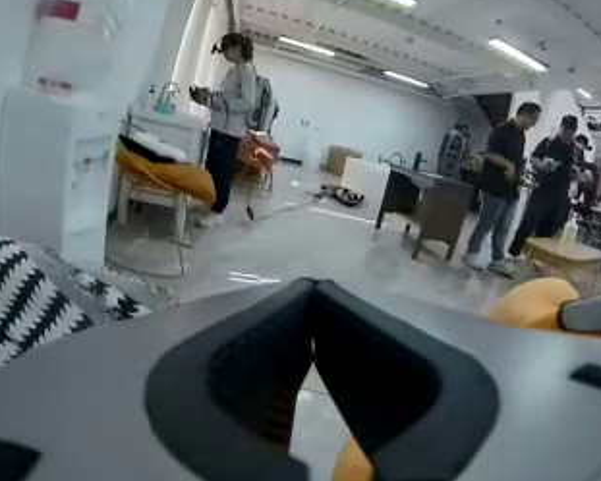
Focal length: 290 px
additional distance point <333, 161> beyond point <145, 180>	3.49 m
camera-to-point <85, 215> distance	0.87 m
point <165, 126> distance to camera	1.66 m
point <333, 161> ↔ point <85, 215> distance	4.30 m
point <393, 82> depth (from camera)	4.35 m
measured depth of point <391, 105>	4.50 m
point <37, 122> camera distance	0.62 m
